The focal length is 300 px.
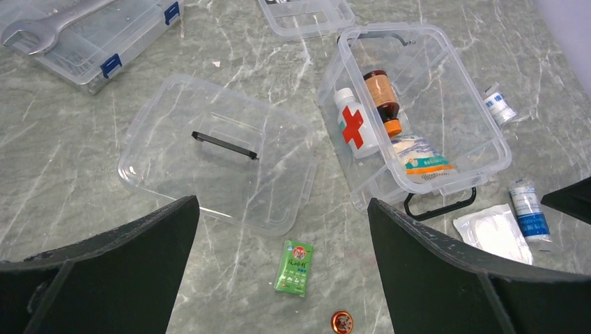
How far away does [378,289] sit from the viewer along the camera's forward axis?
38.0cm

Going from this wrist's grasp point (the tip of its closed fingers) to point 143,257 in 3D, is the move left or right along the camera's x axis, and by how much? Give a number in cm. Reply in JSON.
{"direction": "left", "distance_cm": 4.3}

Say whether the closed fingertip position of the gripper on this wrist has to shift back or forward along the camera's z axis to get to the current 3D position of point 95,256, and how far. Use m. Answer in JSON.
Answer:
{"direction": "back", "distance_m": 0.074}

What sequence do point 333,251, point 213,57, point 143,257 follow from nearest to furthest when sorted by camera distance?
point 143,257 < point 333,251 < point 213,57

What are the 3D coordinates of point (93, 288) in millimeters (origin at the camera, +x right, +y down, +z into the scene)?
(-49, 29, 73)

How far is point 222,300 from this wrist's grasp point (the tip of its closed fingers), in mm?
236

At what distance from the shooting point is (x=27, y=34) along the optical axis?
0.336m

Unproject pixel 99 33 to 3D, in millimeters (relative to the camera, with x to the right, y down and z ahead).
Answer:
(-243, -169, 370)

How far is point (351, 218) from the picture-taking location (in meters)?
0.406

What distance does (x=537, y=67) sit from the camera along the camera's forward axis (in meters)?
0.640

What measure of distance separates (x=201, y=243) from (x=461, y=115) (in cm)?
37.5

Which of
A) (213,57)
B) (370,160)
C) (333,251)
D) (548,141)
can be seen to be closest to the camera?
(370,160)

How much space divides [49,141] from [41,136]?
1.2 centimetres

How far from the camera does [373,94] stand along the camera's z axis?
0.452 metres

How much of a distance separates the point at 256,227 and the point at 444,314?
0.310 m

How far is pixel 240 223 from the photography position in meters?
0.368

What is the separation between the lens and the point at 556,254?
1.540 ft

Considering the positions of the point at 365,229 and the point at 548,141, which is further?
the point at 548,141

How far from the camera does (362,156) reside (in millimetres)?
370

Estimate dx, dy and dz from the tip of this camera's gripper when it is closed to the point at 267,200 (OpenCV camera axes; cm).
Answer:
(-2.8, 2.2, 23.8)

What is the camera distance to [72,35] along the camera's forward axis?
35.7 cm

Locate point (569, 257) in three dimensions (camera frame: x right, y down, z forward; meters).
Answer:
(0.437, 0.141, 0.473)

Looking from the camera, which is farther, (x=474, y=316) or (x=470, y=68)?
(x=470, y=68)

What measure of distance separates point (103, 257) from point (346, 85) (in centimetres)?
34.4

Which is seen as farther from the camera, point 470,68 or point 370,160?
point 470,68

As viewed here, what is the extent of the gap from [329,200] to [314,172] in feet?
0.142

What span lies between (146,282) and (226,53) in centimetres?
41.9
